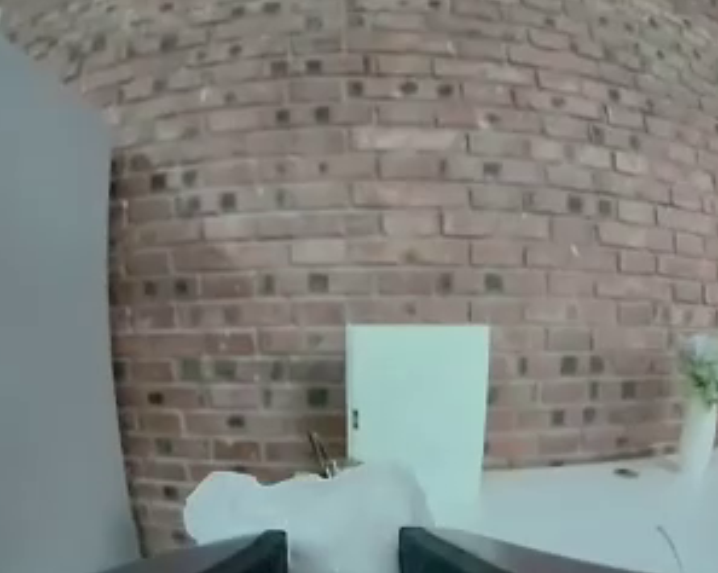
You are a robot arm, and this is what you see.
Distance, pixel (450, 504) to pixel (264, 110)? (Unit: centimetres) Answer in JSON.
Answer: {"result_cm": 87.5}
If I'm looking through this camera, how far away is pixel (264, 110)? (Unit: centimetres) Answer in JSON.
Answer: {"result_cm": 76.0}
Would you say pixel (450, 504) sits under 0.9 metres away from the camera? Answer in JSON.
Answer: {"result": true}
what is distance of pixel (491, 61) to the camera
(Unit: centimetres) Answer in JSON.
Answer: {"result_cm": 78.6}
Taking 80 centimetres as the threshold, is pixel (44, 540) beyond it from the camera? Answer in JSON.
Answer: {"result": false}
